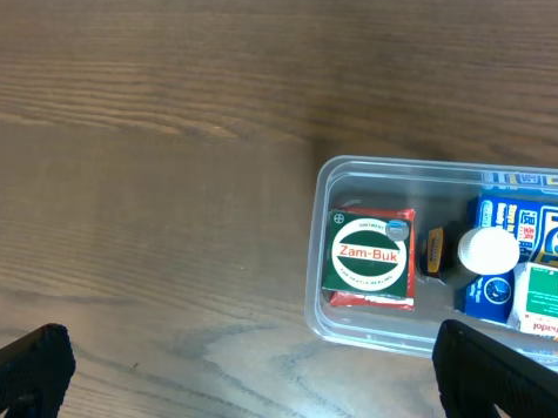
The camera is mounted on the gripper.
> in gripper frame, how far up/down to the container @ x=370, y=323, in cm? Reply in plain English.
Shift 17.7 cm down.
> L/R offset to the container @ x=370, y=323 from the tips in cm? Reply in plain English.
Maybe 11.6 cm right.
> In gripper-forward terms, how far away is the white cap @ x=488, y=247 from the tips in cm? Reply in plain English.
14.1 cm or so.
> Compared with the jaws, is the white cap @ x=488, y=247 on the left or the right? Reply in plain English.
Confirmed: right.
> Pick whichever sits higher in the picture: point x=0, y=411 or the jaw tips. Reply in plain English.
In the picture, the jaw tips appear higher than point x=0, y=411.
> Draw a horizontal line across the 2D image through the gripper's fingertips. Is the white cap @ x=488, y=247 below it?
No.
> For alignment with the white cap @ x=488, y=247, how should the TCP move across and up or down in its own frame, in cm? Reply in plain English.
Move 16.0 cm right and 6.0 cm down.
